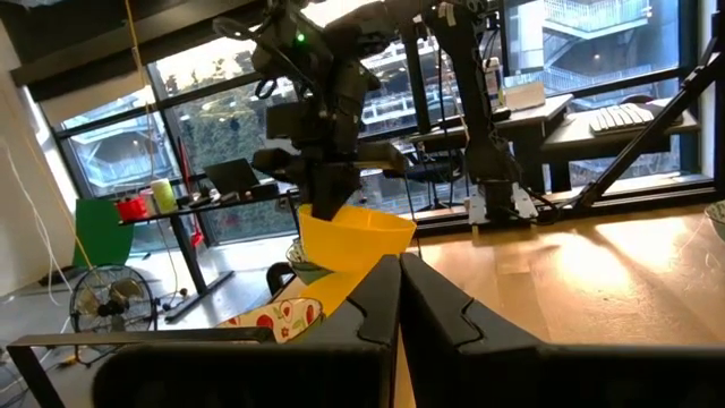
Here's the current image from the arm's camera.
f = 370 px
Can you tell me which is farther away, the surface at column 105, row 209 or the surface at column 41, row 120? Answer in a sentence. Comparing how far the surface at column 105, row 209 and the surface at column 41, row 120 are from the camera, the farther is the surface at column 41, row 120.
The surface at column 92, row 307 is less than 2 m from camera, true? Nope
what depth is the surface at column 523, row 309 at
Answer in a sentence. The camera's distance to the surface at column 523, row 309 comes out to 0.45 m.
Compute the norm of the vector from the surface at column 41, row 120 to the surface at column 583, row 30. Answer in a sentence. Measured in 3D, the distance from the surface at column 41, row 120 to the surface at column 583, row 30 is 4.95 m.
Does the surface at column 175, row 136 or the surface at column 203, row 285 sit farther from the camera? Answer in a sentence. Out of the surface at column 175, row 136 and the surface at column 203, row 285, the one further from the camera is the surface at column 175, row 136.
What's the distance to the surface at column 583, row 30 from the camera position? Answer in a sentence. The surface at column 583, row 30 appears at a camera distance of 2.77 m.
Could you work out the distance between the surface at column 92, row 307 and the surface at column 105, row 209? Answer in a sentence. In the real scene, the surface at column 92, row 307 and the surface at column 105, row 209 are separated by 0.83 m, point to point.
